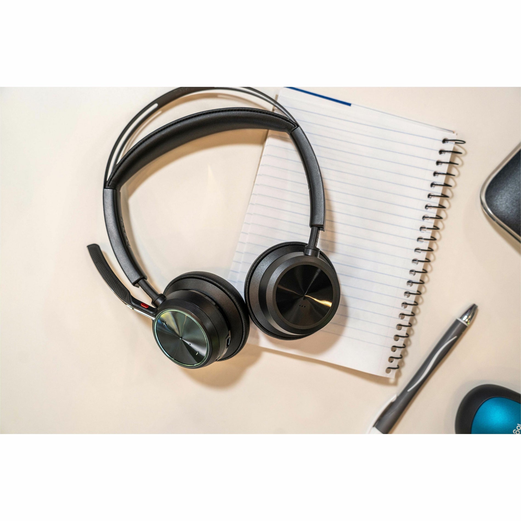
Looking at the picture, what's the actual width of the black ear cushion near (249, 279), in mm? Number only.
65
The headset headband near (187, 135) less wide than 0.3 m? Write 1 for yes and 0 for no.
1
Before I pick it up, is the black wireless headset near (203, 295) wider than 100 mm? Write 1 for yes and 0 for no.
1
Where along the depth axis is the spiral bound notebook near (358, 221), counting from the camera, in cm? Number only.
34.4
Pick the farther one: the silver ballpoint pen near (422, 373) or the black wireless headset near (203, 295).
silver ballpoint pen
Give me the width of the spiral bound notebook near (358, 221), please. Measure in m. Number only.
0.155
